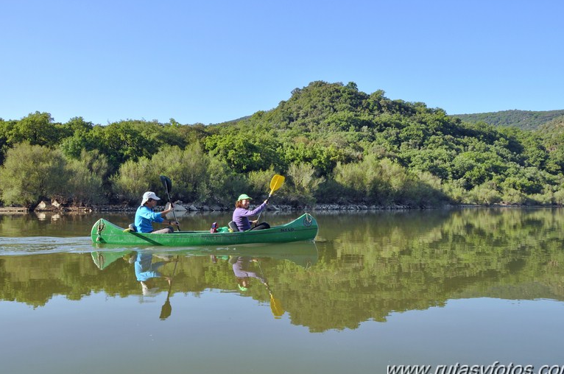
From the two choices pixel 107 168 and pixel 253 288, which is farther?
pixel 107 168

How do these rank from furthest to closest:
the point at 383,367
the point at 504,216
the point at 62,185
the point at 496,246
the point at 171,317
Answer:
1. the point at 504,216
2. the point at 62,185
3. the point at 496,246
4. the point at 171,317
5. the point at 383,367

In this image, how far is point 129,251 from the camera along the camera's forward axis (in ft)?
45.5

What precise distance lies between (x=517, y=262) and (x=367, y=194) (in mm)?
47662

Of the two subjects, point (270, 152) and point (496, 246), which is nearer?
point (496, 246)

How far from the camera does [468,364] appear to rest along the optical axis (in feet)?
17.3

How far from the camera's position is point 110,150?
157ft

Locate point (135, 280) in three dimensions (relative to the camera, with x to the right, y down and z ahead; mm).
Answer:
(-2822, 1798, 9645)

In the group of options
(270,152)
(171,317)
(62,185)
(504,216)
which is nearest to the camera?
(171,317)

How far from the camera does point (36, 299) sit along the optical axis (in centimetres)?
797

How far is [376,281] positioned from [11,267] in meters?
7.93

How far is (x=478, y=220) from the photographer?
35211 mm

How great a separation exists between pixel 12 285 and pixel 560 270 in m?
11.3

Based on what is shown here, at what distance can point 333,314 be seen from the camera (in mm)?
6985

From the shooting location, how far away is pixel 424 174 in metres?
70.9

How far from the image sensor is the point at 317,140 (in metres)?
76.5

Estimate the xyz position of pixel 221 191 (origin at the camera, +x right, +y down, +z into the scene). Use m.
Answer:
(-5.61, 0.44, 46.09)

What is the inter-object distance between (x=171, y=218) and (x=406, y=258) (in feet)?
60.8

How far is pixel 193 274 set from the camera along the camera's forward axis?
1026 cm

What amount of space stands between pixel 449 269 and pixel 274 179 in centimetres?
849

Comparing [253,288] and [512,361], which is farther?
[253,288]

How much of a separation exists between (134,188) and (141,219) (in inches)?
1112

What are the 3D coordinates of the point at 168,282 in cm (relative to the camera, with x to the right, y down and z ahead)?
(-212, 179, 938)
